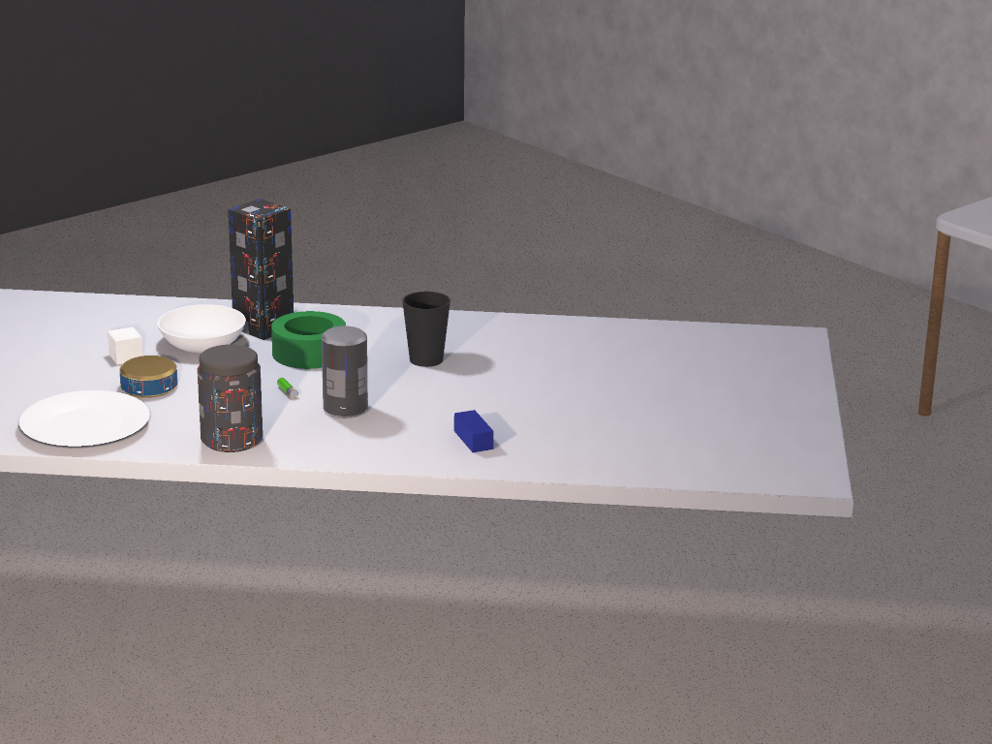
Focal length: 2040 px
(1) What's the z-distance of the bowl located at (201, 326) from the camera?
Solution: Approximately 3.25 meters.
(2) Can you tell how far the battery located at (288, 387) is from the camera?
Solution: 3.04 meters.
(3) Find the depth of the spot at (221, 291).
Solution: About 5.12 meters.
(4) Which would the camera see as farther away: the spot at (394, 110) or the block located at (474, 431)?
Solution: That would be the spot at (394, 110).
